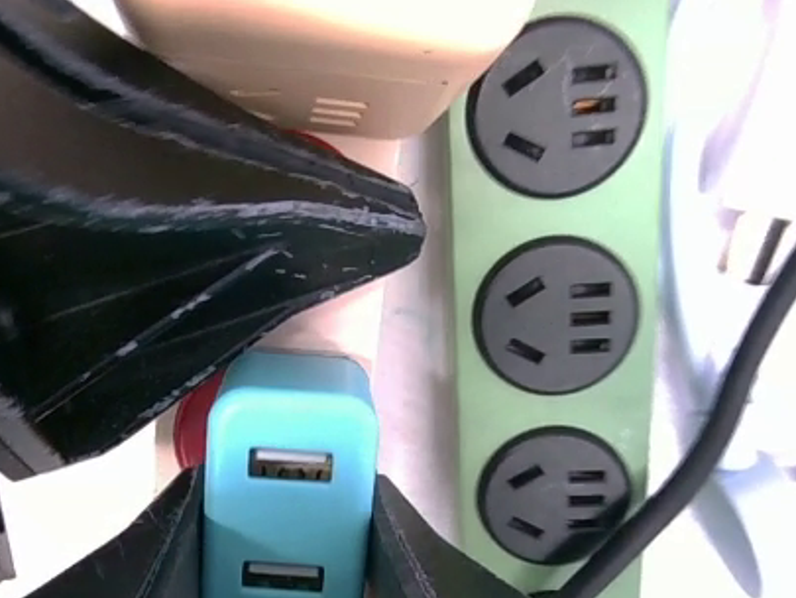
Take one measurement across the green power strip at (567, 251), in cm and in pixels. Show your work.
Physical size ≈ 4.8 cm
Edges: (450, 248), (658, 255)
Size in the image = √((658 − 450)² + (255 − 248)²) = 208 px
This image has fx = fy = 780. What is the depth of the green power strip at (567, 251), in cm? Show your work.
Distance from the camera = focal length × physical size ÷ size in the image = 780 × 4.8 ÷ 208 = 18.0 cm
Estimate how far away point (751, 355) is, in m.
0.18
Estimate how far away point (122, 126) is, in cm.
10.0
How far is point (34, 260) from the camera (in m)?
0.11
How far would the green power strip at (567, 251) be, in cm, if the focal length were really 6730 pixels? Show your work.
Distance from the camera = focal length × physical size ÷ size in the image = 6730 × 4.8 ÷ 208 = 155.3 cm
